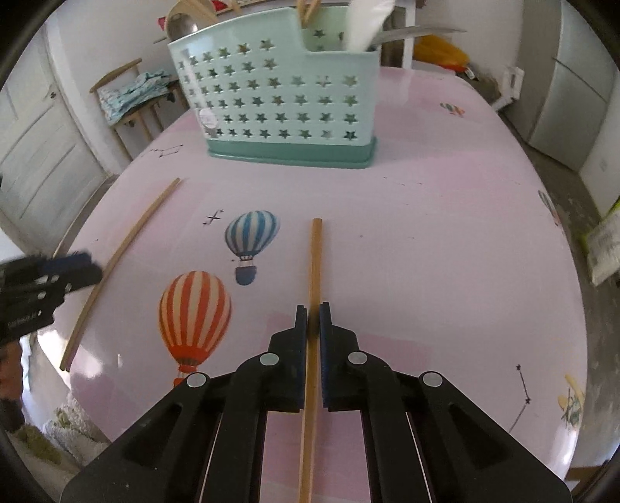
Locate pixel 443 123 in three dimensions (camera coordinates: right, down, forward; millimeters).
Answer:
(172, -178, 254)

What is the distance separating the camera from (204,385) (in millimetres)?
62

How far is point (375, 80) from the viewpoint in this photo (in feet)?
0.45

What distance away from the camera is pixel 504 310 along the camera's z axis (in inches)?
4.83

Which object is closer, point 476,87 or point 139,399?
point 139,399

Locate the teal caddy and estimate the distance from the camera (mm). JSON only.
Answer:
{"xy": [279, 101], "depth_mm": 161}

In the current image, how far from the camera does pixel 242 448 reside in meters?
0.04

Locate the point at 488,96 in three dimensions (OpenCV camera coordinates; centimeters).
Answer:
(127.1, -117.4, 110.6)

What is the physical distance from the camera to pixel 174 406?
0.05 metres

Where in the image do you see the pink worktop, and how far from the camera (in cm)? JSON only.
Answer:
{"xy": [426, 232], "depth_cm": 16.2}

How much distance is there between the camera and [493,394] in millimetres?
96

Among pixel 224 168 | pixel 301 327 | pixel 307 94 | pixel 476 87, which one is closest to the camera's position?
pixel 301 327

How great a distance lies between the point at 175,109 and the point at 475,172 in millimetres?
1980

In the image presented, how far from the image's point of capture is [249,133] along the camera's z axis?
19.7 cm

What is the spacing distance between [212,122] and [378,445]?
0.26 meters

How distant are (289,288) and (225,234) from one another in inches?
2.72

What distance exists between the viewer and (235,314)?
0.455 ft

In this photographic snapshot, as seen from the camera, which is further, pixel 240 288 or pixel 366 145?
pixel 366 145

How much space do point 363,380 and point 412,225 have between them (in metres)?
0.13
